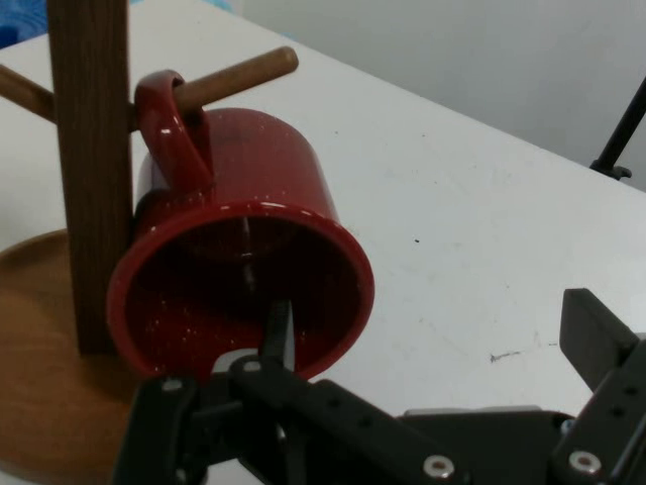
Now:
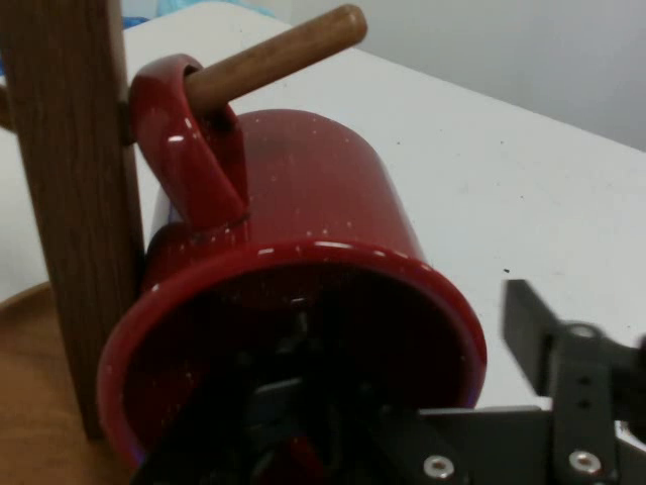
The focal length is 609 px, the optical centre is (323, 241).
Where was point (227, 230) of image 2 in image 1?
[200, 194]
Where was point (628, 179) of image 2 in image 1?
[522, 170]
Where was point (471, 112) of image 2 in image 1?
[399, 107]
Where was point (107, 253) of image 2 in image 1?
[111, 209]
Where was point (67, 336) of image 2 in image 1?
[75, 270]
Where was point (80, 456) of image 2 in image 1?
[75, 365]
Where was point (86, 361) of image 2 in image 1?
[87, 289]
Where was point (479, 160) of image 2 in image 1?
[402, 149]
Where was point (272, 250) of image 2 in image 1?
[230, 207]
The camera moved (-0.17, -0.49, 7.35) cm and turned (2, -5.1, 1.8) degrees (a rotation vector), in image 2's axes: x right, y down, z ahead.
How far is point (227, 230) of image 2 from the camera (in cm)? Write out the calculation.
In image 1: (200, 194)
Lens distortion: small
Corrected for the turn = (200, 194) rotated by (-2, 5.1, -1.8) degrees = (255, 219)
Disparity in x = 255 - 227 = 28 px
Pixels from centre = 255 - 323 = -68 px
Depth = (focal length × move right - pixels from centre × move ahead) / disparity = (609 × (-0.17) - (-68) × 7.35) / 28 = (-103.53 - (-499.8)) / 28 = 396.27 / 28 = 14.2 cm
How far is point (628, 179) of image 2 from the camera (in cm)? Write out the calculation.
In image 1: (522, 170)
Lens distortion: small
Corrected for the turn = (522, 170) rotated by (-2, 5.1, -1.8) degrees = (581, 182)
Disparity in x = 581 - 628 = -47 px
Pixels from centre = 581 - 323 = 258 px
Depth = (focal length × move right - pixels from centre × move ahead) / disparity = (609 × (-0.17) - 258 × 7.35) / (-47) = (-103.53 - 1896.3) / (-47) = -1999.83 / (-47) = 42.5 cm
